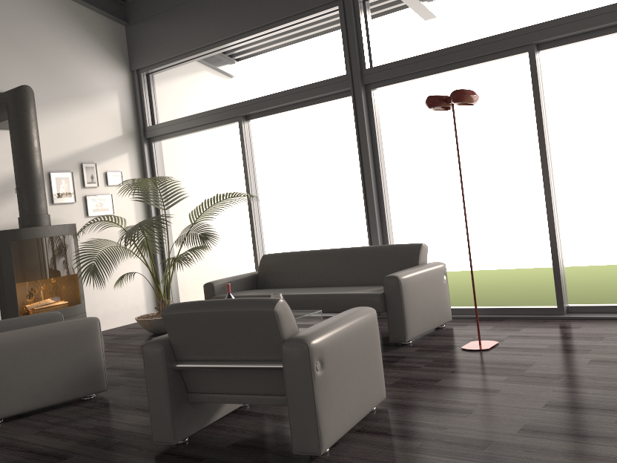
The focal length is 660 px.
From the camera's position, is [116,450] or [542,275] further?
[542,275]

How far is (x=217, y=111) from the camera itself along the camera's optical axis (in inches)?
289

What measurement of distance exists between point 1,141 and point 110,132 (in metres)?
1.37

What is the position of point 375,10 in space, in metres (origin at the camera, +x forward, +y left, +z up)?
(8.02, -0.82, 2.72)

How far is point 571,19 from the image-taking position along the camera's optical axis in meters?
5.04

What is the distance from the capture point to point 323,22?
8.35 metres

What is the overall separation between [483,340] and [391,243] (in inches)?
65.2

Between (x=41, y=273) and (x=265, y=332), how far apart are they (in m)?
3.99

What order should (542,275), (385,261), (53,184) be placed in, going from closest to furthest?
(385,261) < (53,184) < (542,275)

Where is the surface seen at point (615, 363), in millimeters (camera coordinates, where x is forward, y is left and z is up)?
(3861, -1790, -766)

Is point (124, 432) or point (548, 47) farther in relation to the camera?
point (548, 47)

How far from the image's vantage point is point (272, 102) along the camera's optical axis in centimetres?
686

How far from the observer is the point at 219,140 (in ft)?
30.4

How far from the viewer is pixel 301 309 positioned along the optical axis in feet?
17.7

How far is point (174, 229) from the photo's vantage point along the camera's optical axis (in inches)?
335

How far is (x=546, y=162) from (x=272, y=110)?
2978 millimetres

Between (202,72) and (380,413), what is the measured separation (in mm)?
6759

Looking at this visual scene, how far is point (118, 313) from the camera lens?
7.72 meters

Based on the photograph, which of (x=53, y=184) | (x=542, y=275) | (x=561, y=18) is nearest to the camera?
(x=561, y=18)

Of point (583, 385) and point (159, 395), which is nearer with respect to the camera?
point (159, 395)

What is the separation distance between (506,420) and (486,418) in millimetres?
99

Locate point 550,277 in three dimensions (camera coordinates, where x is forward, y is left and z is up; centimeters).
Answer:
(767, -281, -54)

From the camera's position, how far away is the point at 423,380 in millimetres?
3964
